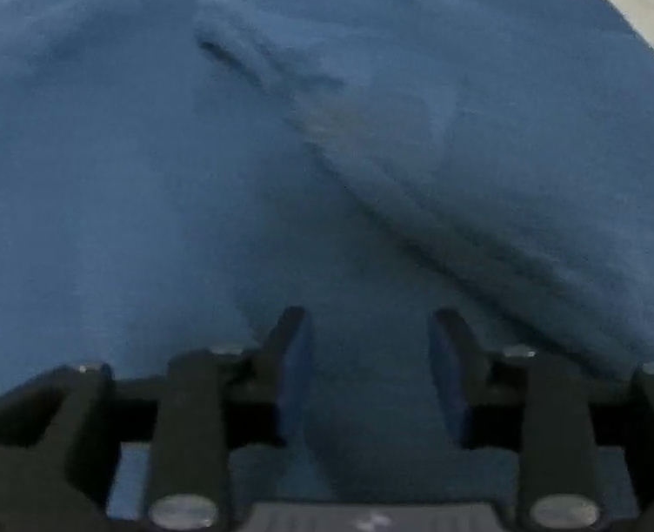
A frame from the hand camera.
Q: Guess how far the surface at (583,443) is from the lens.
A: ~7.4 centimetres.
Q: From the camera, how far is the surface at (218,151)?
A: ~21.7 centimetres.
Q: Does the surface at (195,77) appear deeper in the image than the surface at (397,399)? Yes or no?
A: Yes.
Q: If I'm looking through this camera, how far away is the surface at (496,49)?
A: ~22.6 centimetres.
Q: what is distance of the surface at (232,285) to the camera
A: ~19.0 centimetres.
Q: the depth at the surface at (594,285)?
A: ~17.0 centimetres.
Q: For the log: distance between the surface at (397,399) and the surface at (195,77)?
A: ~14.1 centimetres.
